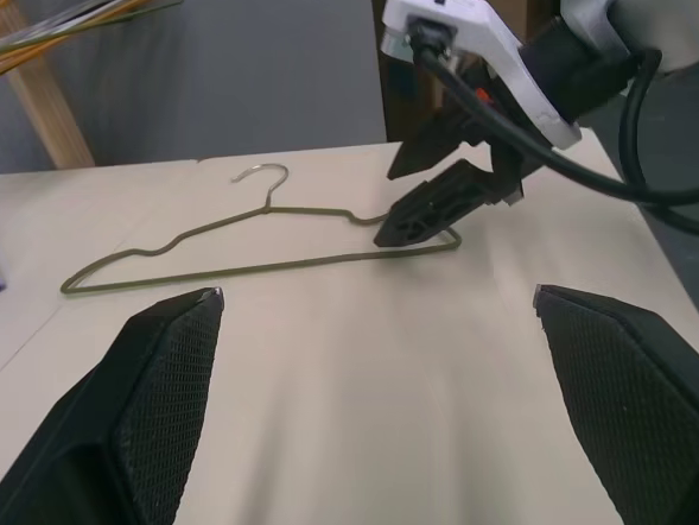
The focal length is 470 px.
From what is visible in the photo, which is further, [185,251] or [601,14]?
[185,251]

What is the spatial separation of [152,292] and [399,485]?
216 mm

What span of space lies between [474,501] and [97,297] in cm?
27.6

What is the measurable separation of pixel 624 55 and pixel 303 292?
201 millimetres

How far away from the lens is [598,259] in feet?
0.858

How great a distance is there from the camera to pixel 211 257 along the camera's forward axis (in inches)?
13.26

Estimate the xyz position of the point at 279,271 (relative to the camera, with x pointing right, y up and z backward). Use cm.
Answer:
(-4.6, -0.6, -30.7)

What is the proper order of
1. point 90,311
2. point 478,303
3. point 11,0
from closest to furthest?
1. point 478,303
2. point 90,311
3. point 11,0

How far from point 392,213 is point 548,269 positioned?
0.093 meters

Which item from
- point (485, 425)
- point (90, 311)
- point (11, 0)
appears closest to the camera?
point (485, 425)

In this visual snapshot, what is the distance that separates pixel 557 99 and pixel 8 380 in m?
0.331

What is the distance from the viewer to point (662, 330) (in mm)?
73

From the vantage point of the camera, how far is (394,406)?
0.669 feet

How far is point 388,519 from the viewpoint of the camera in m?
0.165

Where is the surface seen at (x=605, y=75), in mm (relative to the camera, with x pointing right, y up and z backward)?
(114, 84, -207)

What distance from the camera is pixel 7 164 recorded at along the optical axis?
694 mm

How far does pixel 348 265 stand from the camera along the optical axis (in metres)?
0.297

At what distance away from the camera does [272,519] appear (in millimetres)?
172

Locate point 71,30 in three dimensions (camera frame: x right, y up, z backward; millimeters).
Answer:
(-278, 233, -453)

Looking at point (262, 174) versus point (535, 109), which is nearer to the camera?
point (535, 109)

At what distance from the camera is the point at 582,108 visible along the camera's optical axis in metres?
0.217

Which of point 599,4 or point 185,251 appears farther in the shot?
point 185,251

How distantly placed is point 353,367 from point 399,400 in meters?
0.031
